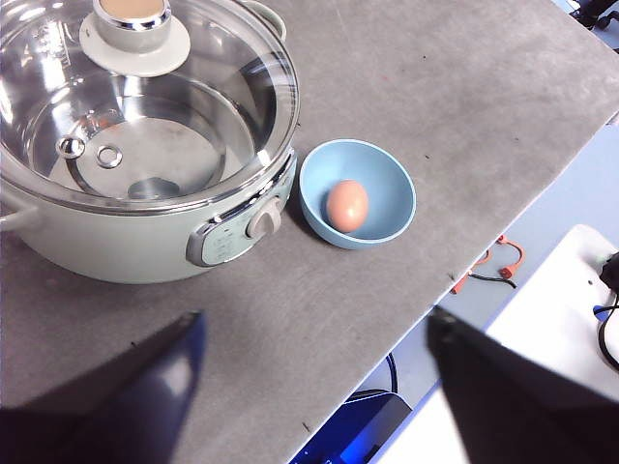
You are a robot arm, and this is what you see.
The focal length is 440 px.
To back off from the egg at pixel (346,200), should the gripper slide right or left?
Left.
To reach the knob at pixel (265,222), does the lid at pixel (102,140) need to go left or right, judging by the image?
Right.
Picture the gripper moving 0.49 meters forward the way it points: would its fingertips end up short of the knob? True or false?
False.
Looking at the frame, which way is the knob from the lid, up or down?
Down.
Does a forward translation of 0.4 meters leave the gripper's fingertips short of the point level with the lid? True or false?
False.
